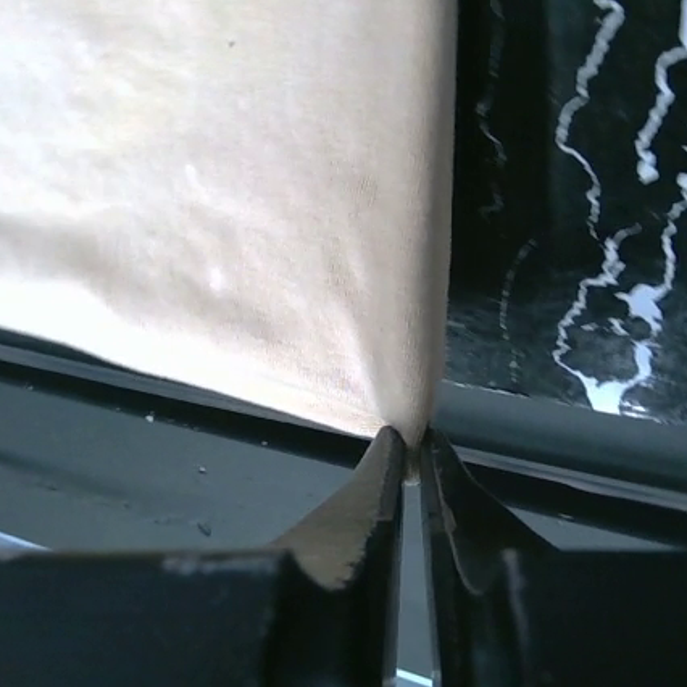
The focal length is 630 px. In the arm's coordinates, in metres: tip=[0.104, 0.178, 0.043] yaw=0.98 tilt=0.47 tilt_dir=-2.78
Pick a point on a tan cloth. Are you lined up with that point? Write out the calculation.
Tan cloth: at (171, 173)
Spot straight below the gripper: (416, 436)
Offset right in the image ≈ -0.075 m
Offset up in the image ≈ 0.049 m
Image right, in the arm's axes = (cos(yaw), sin(yaw)) = (cos(0.98), sin(0.98)) = (0.557, 0.830)
Image up, in the arm's axes = (-sin(yaw), cos(yaw)) = (-0.830, 0.557)
Move = offset right * image right + offset up * image up = -0.075 * (0.557, 0.830) + 0.049 * (-0.830, 0.557) = (-0.082, -0.035) m
New position = tip + move = (0.104, 0.178) + (-0.082, -0.035) = (0.022, 0.143) m
Length of the move = sqrt((-0.082)^2 + (-0.035)^2) = 0.089 m
Lined up (within 0.02 m)? 0.089 >= 0.02, so no
